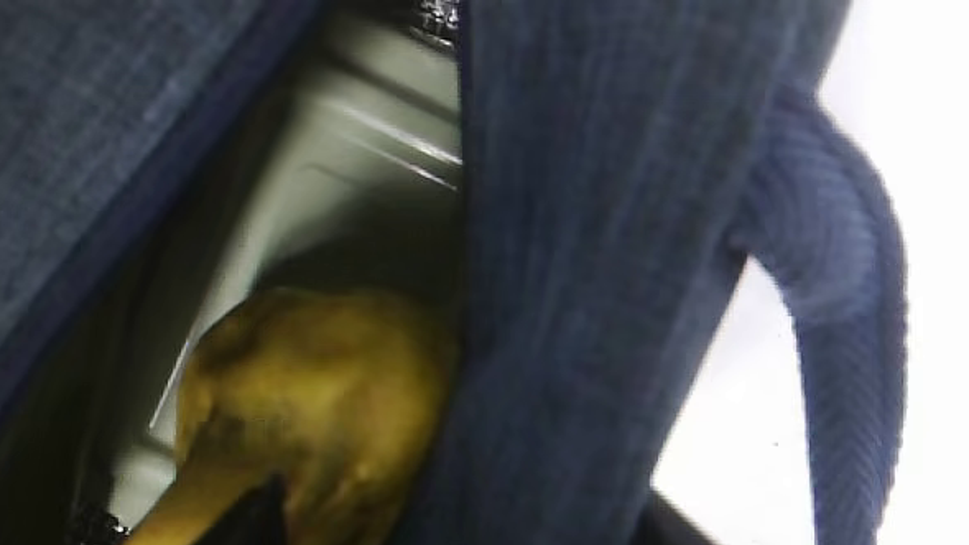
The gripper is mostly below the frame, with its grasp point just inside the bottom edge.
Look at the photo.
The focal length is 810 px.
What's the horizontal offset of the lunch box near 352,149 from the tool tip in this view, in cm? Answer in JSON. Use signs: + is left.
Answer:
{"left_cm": 2.0}
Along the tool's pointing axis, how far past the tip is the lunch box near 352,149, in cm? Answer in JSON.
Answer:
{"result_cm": 10.3}
